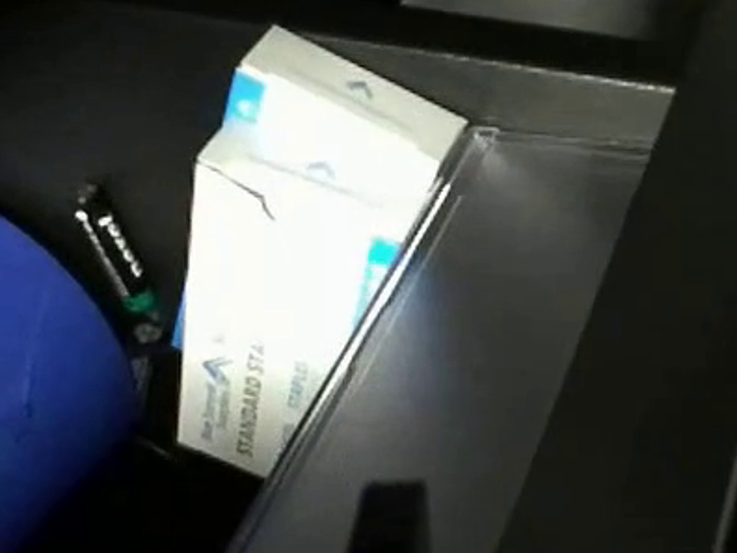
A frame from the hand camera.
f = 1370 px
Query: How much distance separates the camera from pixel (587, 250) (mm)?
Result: 322 millimetres
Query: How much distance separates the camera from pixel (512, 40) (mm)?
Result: 344 millimetres
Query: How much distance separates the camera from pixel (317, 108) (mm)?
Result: 348 millimetres
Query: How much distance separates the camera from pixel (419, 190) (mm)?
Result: 342 millimetres
